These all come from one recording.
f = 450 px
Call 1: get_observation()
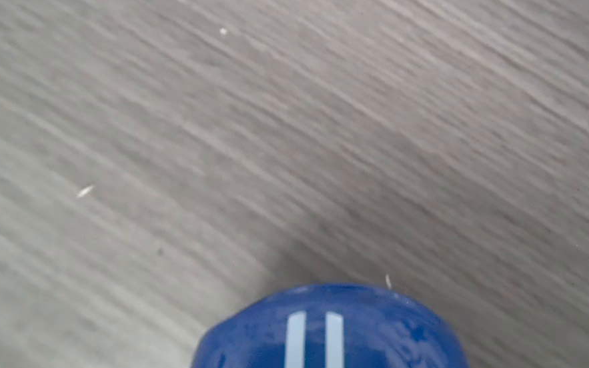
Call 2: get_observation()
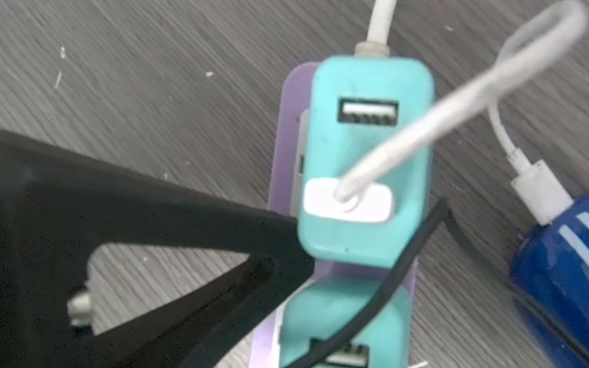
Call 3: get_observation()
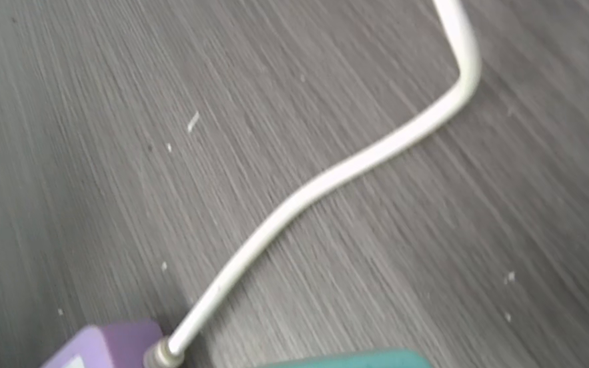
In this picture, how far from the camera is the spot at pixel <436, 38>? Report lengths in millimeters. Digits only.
176
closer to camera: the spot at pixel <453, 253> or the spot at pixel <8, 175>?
spot at pixel <453, 253>
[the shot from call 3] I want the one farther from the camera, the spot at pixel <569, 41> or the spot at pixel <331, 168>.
spot at pixel <331, 168>
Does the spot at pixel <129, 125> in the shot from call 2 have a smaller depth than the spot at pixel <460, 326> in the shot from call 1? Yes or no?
No
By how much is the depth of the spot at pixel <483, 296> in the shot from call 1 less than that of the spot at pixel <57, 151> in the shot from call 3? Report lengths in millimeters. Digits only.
183
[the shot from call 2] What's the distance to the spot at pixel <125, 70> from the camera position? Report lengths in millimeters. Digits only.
195
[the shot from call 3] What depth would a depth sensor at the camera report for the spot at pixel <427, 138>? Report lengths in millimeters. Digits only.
170
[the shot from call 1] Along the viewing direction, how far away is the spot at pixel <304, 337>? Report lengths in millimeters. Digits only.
72
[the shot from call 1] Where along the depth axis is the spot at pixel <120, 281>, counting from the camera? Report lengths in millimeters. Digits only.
118
